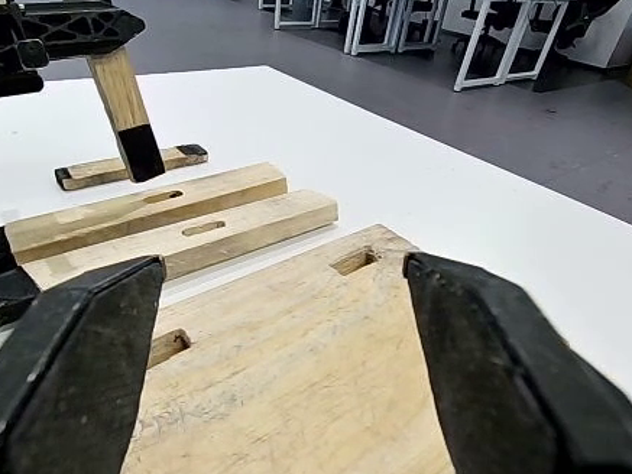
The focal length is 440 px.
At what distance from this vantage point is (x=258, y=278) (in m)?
0.25

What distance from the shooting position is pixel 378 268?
0.895 feet

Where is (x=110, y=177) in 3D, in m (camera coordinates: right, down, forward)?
(-0.176, -0.051, 0.367)

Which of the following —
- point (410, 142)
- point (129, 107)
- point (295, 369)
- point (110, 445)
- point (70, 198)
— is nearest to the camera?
point (110, 445)

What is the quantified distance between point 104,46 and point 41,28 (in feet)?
0.11

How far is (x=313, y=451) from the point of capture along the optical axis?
0.17 metres

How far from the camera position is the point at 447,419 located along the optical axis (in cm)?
8.3

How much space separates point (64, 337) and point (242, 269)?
23.1 centimetres

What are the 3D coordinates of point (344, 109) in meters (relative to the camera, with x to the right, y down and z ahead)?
(0.039, -0.174, 0.604)

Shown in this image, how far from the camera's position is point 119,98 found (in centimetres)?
26.8

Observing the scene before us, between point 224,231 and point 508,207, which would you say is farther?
point 508,207

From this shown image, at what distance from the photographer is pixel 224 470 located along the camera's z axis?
158 millimetres

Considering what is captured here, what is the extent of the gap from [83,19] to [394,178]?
29.8cm

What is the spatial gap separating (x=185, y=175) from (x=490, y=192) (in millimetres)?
291

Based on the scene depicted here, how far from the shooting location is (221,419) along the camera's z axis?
174mm

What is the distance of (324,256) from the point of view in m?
0.28

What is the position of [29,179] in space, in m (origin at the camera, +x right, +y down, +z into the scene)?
(-0.244, -0.049, 0.361)

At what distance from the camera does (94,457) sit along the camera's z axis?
2.65 inches

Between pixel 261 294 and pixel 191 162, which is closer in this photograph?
pixel 261 294

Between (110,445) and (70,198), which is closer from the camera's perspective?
(110,445)

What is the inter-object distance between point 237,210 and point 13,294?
14.9 centimetres

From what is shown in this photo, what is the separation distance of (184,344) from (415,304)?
14.7 centimetres

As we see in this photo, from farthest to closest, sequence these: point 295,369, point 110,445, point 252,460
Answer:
point 295,369 > point 252,460 > point 110,445
